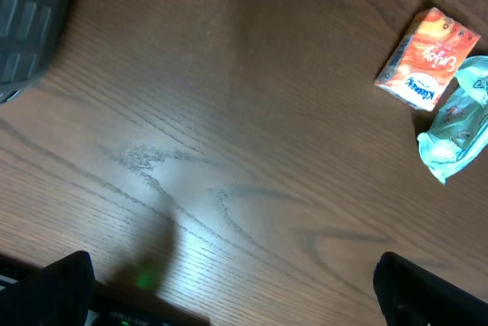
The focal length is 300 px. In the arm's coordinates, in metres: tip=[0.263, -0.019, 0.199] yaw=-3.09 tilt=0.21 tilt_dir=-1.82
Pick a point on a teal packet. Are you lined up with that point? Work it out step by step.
Teal packet: pixel (482, 104)
Where the gripper would land: (219, 142)
Error right in the picture ≈ 0.237 m
Error up in the picture ≈ 0.043 m
Picture right, in the arm's axes = (cos(yaw), sin(yaw)) = (cos(-3.09), sin(-3.09)) = (-0.999, -0.052)
Picture up, in the arm's axes = (-sin(yaw), cos(yaw)) = (0.052, -0.999)
Move = error right × picture right + error up × picture up = 0.237 × (-0.999, -0.052) + 0.043 × (0.052, -0.999) = (-0.235, -0.055) m
Target = tip + move = (0.263, -0.019) + (-0.235, -0.055) = (0.028, -0.074) m
Length of the move = √((-0.235)² + (-0.055)²) = 0.241 m
Lined up (within 0.02 m)? 0.241 ≥ 0.02, so no
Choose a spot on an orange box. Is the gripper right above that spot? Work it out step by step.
Orange box: pixel (437, 44)
Where the gripper would land: (219, 142)
Error right in the picture ≈ 0.188 m
Error up in the picture ≈ 0.093 m
Picture right, in the arm's axes = (cos(yaw), sin(yaw)) = (cos(-3.09), sin(-3.09)) = (-0.999, -0.052)
Picture up, in the arm's axes = (-sin(yaw), cos(yaw)) = (0.052, -0.999)
Move = error right × picture right + error up × picture up = 0.188 × (-0.999, -0.052) + 0.093 × (0.052, -0.999) = (-0.183, -0.103) m
Target = tip + move = (0.263, -0.019) + (-0.183, -0.103) = (0.080, -0.122) m
Length of the move = √((-0.183)² + (-0.103)²) = 0.210 m
Lined up (within 0.02 m)? 0.210 ≥ 0.02, so no
